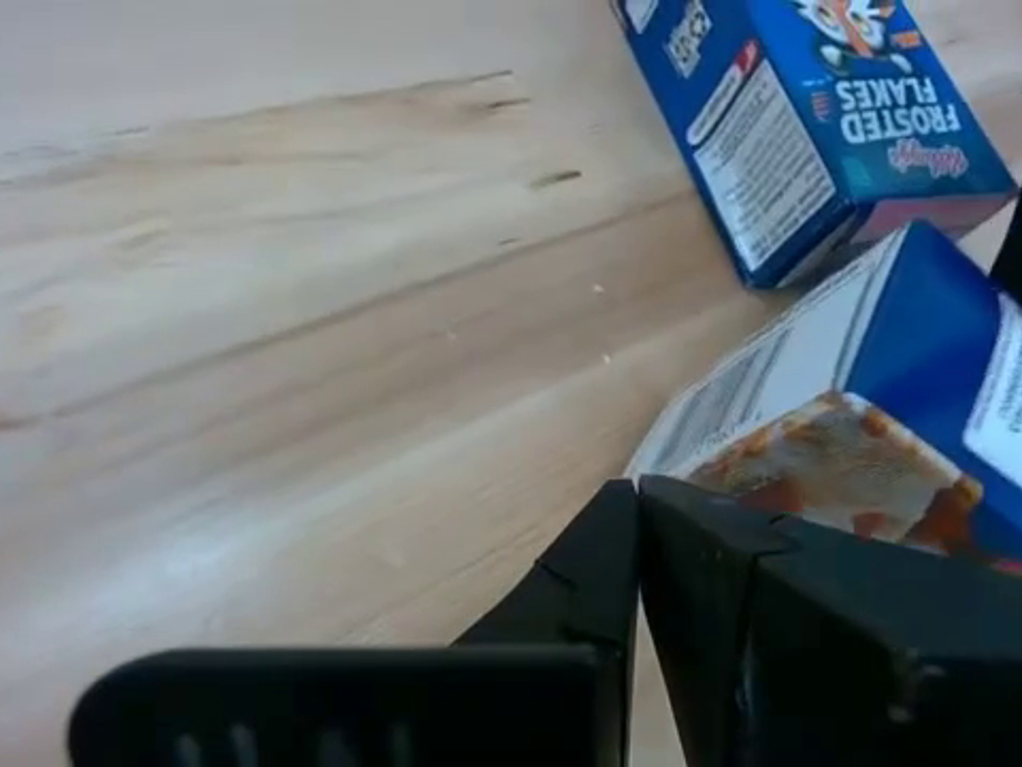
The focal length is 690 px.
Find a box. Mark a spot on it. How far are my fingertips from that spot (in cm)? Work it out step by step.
Where the fingertips would meet: at (633, 510), depth: about 11.0 cm
Box: at (835, 148), depth: about 16.6 cm
Forward = object depth - fingertip depth = 16.6 - 11.0 = 5.6 cm
Right of the fingertips: about 5.4 cm
Down from the fingertips: about -7.8 cm
Distance = sqrt(forward^2 + right^2 + down^2) = sqrt(5.6^2 + 5.4^2 + (-7.8)^2) = 11.0 cm
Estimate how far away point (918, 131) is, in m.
0.177
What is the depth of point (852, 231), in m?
0.173
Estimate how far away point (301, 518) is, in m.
0.122
